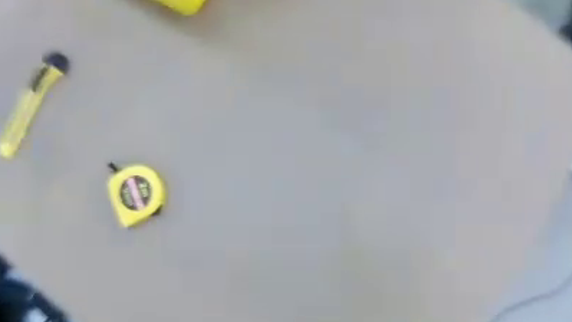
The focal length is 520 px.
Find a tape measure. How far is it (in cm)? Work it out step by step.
Location: (135, 186)
Opposite edges: (136, 166), (136, 223)
Span in pixels = 223 - 166 = 57 px
Actual span: about 6.3 cm
Depth = focal length * actual span / span in pixels = 520 * 6.3 / 57 = 57.5 cm
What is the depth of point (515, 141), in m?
0.522
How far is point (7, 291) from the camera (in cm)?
74.4
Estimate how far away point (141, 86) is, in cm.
59.5
